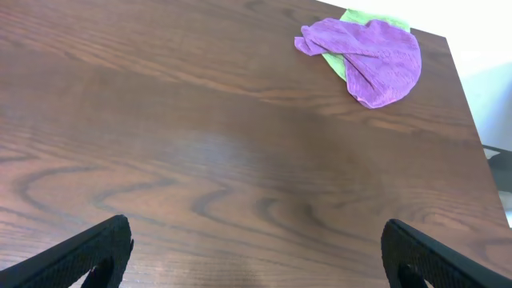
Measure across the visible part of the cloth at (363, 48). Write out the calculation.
Physical size: about 23.7 cm
Edges: (327, 18), (410, 89)
Apparent size = sqrt((410 - 327)^2 + (89 - 18)^2) = 109 px
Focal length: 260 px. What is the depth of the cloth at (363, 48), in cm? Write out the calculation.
Depth = focal length * physical size / apparent size = 260 * 23.7 / 109 = 56.5 cm
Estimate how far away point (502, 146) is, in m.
1.150
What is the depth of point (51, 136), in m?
0.378
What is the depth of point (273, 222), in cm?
39.3
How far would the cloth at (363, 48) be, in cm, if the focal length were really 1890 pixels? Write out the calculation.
Depth = focal length * physical size / apparent size = 1890 * 23.7 / 109 = 410.9 cm
